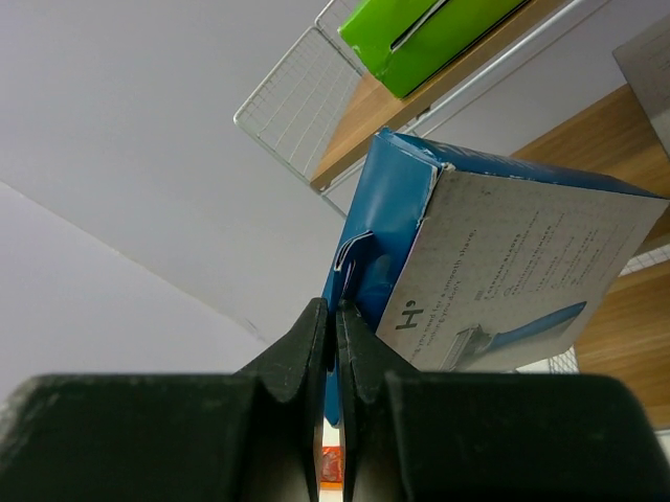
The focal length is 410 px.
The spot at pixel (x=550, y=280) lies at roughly 18.2 centimetres from the camera.
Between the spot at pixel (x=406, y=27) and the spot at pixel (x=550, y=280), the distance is 14.2 centimetres.
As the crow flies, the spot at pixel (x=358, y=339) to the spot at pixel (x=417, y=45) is 17.3 centimetres.
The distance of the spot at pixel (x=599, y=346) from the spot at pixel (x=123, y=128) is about 70.4 centimetres.
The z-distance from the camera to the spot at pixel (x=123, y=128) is 61.2 centimetres.
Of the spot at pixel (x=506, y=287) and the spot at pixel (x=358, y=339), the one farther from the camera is the spot at pixel (x=506, y=287).
